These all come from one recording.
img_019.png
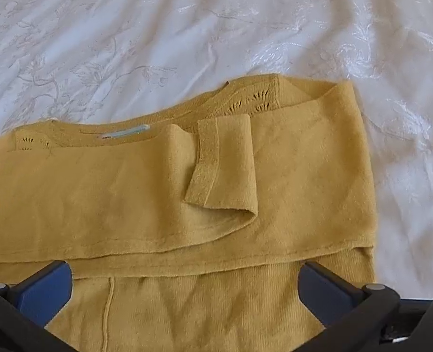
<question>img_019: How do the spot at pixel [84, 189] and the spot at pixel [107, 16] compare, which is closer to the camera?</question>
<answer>That would be the spot at pixel [84, 189].</answer>
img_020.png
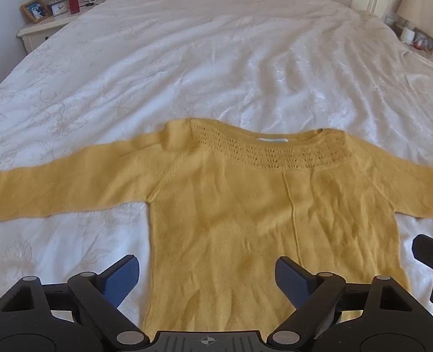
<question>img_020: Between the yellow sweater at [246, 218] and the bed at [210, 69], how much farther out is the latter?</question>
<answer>Around 0.246 m deeper.</answer>
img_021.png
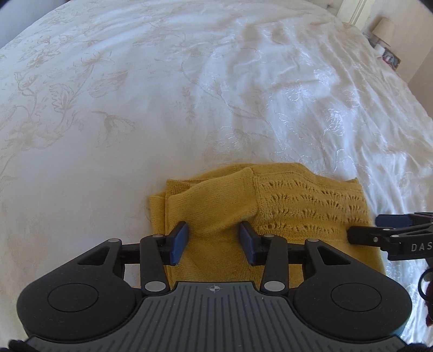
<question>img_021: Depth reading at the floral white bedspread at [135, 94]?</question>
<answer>The camera is 0.209 m from the floral white bedspread at [135, 94].</answer>
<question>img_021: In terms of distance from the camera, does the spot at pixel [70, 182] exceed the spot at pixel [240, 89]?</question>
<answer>no</answer>
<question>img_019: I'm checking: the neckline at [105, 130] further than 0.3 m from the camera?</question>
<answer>yes</answer>
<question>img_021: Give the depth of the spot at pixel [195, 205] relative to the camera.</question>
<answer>0.145 m or so.</answer>
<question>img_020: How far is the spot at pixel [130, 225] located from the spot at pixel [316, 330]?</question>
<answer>Somewhere around 0.336 m.</answer>
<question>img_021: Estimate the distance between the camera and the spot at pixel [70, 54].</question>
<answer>The camera is 0.235 m from the spot at pixel [70, 54].</answer>
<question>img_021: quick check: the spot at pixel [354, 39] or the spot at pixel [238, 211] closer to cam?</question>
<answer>The spot at pixel [238, 211] is nearer the lens.</answer>
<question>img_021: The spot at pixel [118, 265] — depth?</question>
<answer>0.077 m from the camera.</answer>
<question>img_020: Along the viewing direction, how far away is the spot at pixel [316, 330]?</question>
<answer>The depth is 0.062 m.</answer>
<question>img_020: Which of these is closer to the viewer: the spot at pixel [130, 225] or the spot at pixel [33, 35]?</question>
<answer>Should be the spot at pixel [130, 225].</answer>
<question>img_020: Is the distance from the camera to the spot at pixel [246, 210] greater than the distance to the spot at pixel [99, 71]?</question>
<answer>no</answer>
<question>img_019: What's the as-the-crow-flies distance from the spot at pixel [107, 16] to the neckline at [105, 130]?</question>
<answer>Just about 0.270 m.</answer>
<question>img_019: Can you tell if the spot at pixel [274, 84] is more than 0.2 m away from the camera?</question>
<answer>yes</answer>
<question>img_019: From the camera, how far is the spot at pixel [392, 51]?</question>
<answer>It's about 0.334 m away.</answer>
